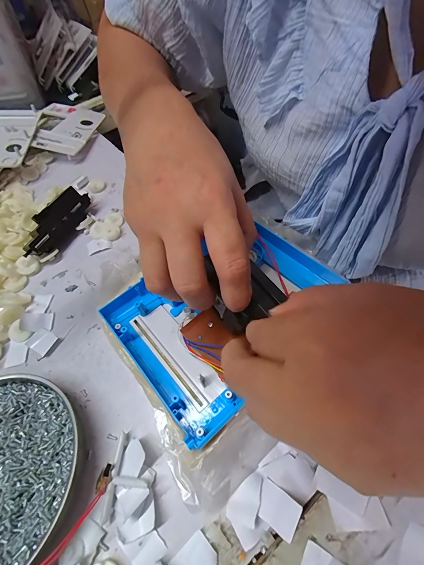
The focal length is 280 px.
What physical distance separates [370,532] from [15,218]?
447 mm

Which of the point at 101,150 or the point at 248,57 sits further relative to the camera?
the point at 101,150

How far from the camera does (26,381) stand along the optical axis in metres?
0.23

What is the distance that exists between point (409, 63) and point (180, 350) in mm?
221

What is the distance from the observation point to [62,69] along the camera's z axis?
575mm

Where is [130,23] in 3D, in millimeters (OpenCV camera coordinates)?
(-79, -249, 268)

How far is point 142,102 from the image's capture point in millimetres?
195

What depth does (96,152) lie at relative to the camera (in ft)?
1.48

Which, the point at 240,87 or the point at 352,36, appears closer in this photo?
the point at 352,36

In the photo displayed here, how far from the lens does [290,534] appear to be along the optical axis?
16.2cm

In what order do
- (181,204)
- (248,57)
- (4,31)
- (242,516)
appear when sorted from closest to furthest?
(181,204), (242,516), (248,57), (4,31)

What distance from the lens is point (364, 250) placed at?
0.696 feet

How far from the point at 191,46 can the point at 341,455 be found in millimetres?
333

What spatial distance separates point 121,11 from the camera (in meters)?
0.26

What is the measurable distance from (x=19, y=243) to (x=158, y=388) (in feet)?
0.85

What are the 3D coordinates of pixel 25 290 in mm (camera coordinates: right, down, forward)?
(-205, 9, 305)

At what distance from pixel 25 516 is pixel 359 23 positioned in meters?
0.36

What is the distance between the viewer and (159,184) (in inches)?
6.37

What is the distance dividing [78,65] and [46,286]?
0.53 m

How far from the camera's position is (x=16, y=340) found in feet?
0.89

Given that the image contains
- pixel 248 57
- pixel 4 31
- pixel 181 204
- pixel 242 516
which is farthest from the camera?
pixel 4 31

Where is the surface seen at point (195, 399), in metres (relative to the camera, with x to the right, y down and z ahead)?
(-0.012, 0.082, 0.194)

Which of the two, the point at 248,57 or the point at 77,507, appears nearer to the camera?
the point at 77,507
